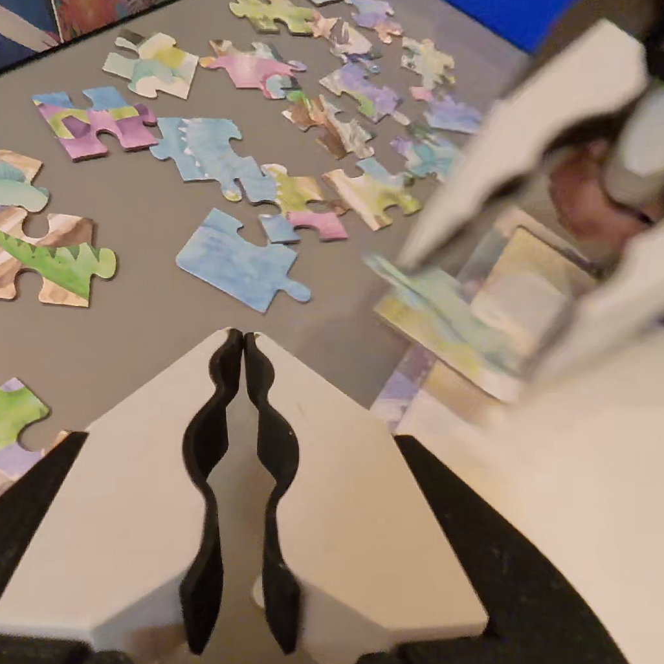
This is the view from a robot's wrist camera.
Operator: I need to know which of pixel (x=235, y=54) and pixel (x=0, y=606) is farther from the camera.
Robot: Pixel (x=235, y=54).
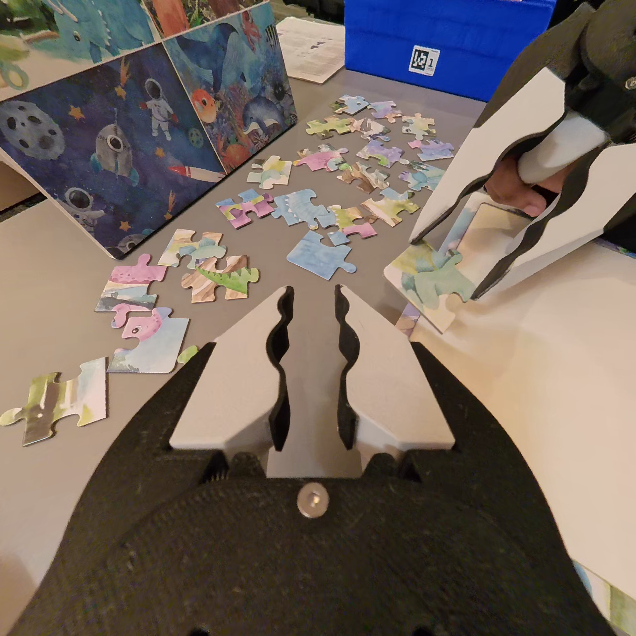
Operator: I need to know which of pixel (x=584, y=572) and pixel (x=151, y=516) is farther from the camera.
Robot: Pixel (x=584, y=572).
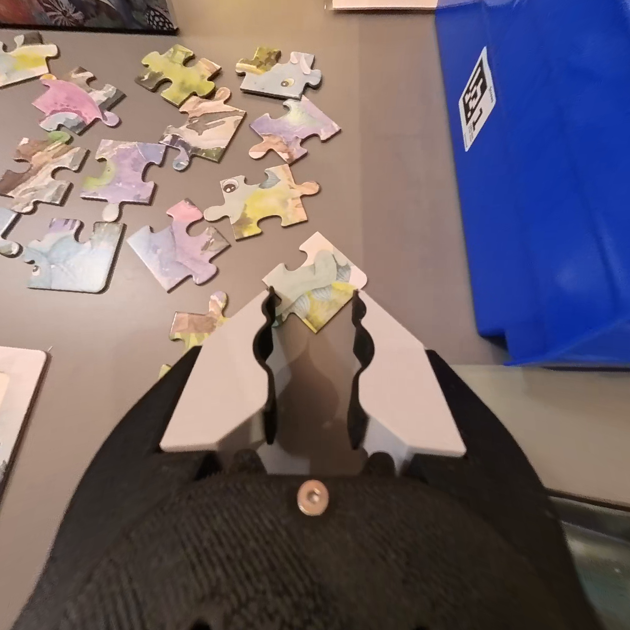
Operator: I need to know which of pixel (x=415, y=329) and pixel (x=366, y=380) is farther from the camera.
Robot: Pixel (x=415, y=329).
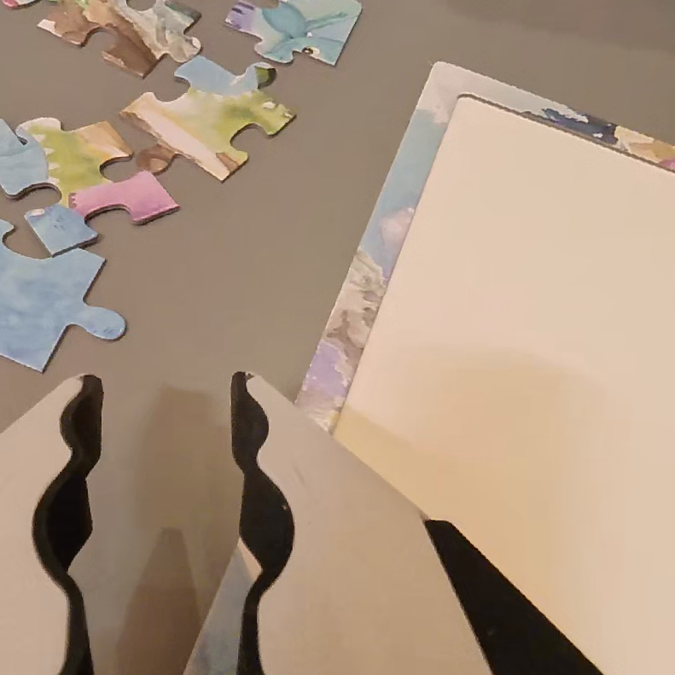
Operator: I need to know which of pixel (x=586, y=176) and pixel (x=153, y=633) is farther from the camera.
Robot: Pixel (x=586, y=176).
